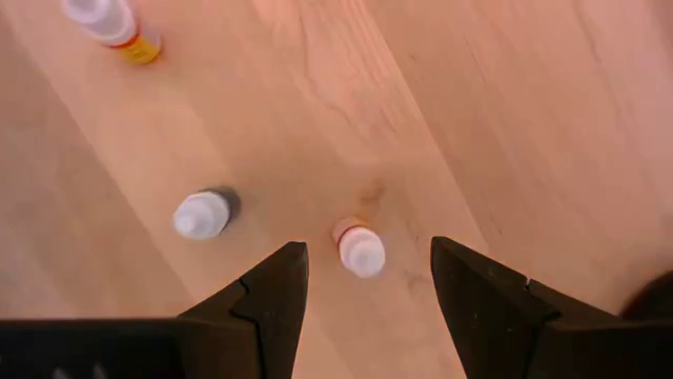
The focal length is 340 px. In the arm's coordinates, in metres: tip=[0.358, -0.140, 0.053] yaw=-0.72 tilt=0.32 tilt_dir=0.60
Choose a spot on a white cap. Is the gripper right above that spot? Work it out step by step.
White cap: pixel (202, 215)
Spot straight below the gripper: (358, 235)
Offset right in the image ≈ -0.058 m
Offset up in the image ≈ 0.009 m
Image right, in the arm's axes = (cos(yaw), sin(yaw)) = (cos(-0.72), sin(-0.72)) = (0.752, -0.659)
Image up, in the arm's axes = (-sin(yaw), cos(yaw)) = (0.659, 0.752)
Move = offset right × image right + offset up × image up = -0.058 × (0.752, -0.659) + 0.009 × (0.659, 0.752) = (-0.038, 0.045) m
Goal = tip + move = (0.358, -0.140) + (-0.038, 0.045) = (0.320, -0.095) m
Length of the move = √((-0.038)² + 0.045²) = 0.059 m
Lined up (within 0.02 m)? 0.059 ≥ 0.02, so no
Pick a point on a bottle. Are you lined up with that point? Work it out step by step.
Bottle: pixel (110, 22)
Spot straight below the gripper: (358, 235)
Offset right in the image ≈ -0.085 m
Offset up in the image ≈ 0.074 m
Image right, in the arm's axes = (cos(yaw), sin(yaw)) = (cos(-0.72), sin(-0.72)) = (0.752, -0.659)
Image up, in the arm's axes = (-sin(yaw), cos(yaw)) = (0.659, 0.752)
Move = offset right × image right + offset up × image up = -0.085 × (0.752, -0.659) + 0.074 × (0.659, 0.752) = (-0.015, 0.112) m
Goal = tip + move = (0.358, -0.140) + (-0.015, 0.112) = (0.343, -0.028) m
Length of the move = √((-0.015)² + 0.112²) = 0.113 m
Lined up (within 0.02 m)? 0.113 ≥ 0.02, so no
